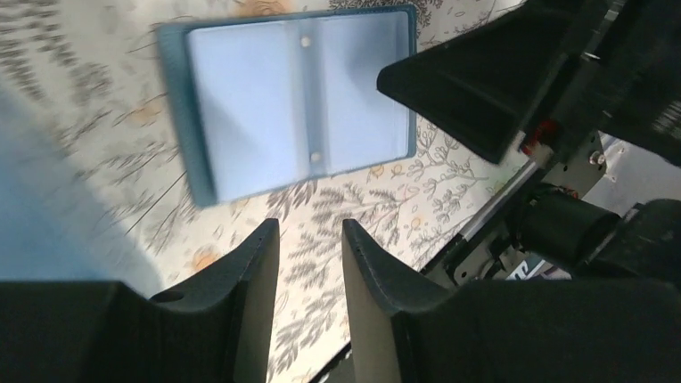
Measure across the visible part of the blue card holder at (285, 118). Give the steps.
Real span ~ 10.0 cm
Edges: (285, 15), (298, 181)
Apparent span = sqrt((298 - 285)**2 + (181 - 15)**2) = 167 px
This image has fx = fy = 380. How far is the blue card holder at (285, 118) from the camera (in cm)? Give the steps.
Distance from the camera = focal length * real span / apparent span = 380 * 10.0 / 167 = 22.8 cm
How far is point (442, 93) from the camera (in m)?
0.190
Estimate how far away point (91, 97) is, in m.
0.191
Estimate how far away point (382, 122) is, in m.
0.261
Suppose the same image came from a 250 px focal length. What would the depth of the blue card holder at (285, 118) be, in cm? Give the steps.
Distance from the camera = focal length * real span / apparent span = 250 * 10.0 / 167 = 15.0 cm
